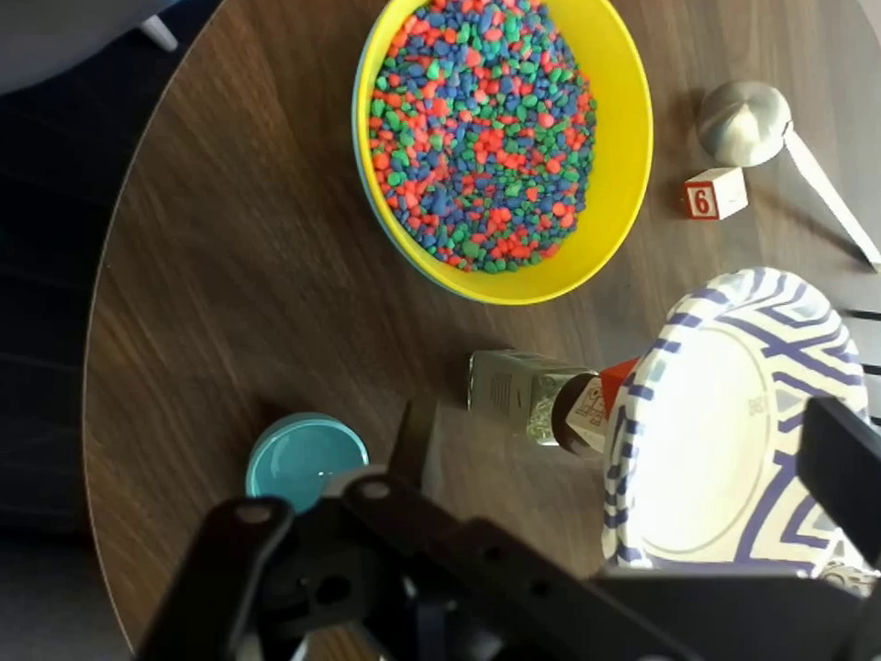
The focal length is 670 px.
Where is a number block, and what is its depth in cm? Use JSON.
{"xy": [717, 194], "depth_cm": 46.7}
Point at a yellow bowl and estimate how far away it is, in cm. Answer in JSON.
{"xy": [622, 138], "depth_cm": 37.7}
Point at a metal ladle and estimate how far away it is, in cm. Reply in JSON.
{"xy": [744, 124], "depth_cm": 45.2}
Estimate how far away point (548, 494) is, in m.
0.478
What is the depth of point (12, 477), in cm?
113.3
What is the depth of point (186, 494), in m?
0.351
